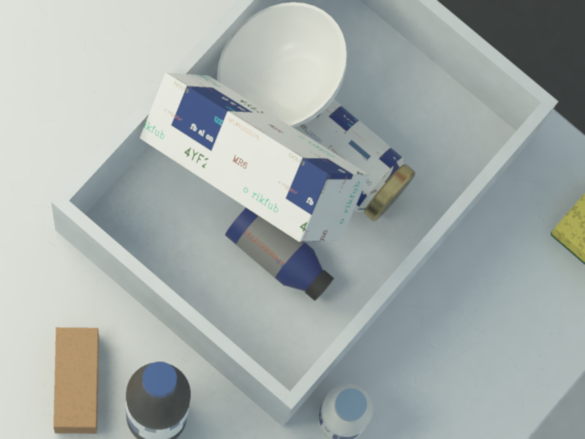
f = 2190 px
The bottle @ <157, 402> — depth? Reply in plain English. Approximately 196 cm.
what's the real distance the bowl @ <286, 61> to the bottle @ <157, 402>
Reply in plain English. Close to 40 cm.
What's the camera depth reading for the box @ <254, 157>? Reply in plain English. The camera is 202 cm from the box @ <254, 157>.
